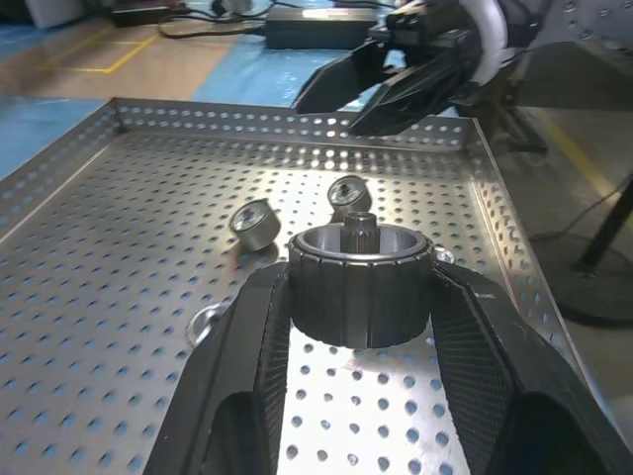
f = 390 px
the metal roller at [255, 225] measured width (cm): 3.2
